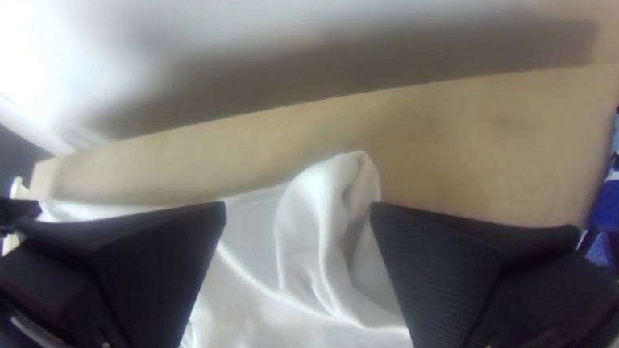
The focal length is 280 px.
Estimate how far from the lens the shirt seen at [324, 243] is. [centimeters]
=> 13.5 centimeters
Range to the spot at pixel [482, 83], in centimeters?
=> 15.6 centimeters
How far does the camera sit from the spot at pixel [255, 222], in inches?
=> 7.3 inches
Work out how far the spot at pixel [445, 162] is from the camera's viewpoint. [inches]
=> 6.0 inches
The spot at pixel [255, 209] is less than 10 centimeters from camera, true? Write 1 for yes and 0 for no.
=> 0
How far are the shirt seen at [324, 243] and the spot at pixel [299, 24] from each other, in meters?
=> 0.291 meters
